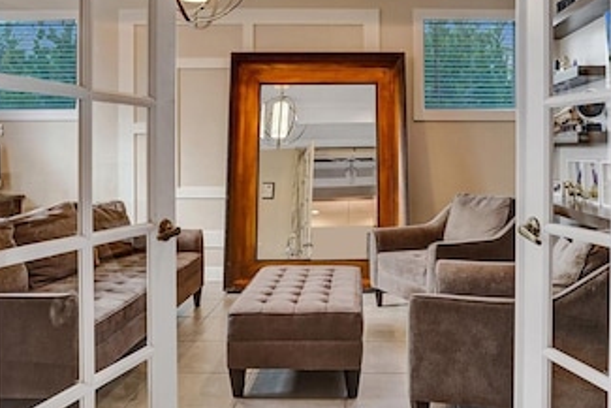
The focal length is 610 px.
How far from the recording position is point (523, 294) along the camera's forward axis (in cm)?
176

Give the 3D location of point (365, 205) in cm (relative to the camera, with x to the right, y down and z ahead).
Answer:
(51, 1, 513)

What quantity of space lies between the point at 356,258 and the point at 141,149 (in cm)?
355

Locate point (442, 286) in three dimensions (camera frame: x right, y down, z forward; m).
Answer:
(0.58, 0.34, 2.59)

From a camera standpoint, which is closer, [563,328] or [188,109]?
[563,328]

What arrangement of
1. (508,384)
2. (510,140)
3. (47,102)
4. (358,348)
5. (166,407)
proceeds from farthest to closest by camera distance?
(510,140) → (358,348) → (508,384) → (166,407) → (47,102)

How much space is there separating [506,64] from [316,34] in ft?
5.45

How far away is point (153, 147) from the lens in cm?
174

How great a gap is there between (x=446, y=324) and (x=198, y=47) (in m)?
3.70

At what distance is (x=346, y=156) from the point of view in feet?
16.7

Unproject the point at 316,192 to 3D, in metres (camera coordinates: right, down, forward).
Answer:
(0.11, -0.10, 5.12)

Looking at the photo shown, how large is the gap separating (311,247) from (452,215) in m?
1.23

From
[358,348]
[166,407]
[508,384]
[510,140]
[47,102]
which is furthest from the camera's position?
[510,140]

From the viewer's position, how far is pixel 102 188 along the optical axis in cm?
157

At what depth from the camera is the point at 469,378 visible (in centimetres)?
238

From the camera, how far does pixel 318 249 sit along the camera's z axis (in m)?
5.14

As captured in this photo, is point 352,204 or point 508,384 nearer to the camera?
point 508,384

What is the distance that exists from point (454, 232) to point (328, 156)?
126 centimetres

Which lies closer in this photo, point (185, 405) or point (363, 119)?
point (185, 405)

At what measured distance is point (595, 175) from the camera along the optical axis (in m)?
1.47

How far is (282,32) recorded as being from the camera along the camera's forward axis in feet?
17.0

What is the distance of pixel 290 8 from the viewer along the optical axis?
5.15 m

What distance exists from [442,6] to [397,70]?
701 millimetres
